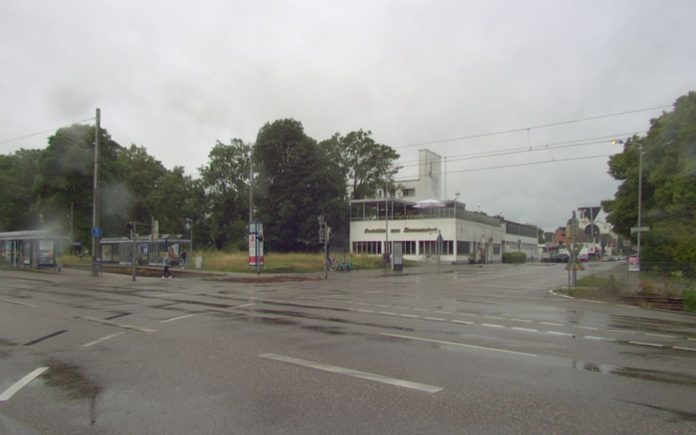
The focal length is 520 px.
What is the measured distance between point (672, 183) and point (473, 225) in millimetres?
21152

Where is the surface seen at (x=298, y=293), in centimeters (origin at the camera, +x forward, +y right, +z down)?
(2098, -204, 302)

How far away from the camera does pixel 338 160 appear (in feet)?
233

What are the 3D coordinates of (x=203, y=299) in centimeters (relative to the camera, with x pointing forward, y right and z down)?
(1683, -486, 267)

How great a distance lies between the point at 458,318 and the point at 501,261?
2473 inches

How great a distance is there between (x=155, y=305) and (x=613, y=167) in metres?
47.4

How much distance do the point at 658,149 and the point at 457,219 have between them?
738 inches

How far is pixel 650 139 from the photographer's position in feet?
163

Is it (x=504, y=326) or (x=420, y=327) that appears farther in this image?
(x=504, y=326)

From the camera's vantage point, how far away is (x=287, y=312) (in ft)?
44.0

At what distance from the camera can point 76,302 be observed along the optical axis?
49.4 ft

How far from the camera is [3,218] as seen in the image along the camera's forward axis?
238ft

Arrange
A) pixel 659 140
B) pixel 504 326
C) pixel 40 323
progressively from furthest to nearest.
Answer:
1. pixel 659 140
2. pixel 504 326
3. pixel 40 323

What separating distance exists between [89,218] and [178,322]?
2826 inches

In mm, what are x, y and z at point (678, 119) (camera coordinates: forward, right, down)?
(47594, 28092, -8146)

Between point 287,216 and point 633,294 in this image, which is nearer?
point 633,294

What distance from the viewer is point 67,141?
67.3 m

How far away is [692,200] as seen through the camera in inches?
1714

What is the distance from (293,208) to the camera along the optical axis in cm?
6246

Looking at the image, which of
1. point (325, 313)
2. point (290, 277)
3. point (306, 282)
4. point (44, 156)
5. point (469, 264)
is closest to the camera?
point (325, 313)

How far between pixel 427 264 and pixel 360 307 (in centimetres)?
4278

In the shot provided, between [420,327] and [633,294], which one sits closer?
[420,327]

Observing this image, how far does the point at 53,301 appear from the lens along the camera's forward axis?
50.9 ft
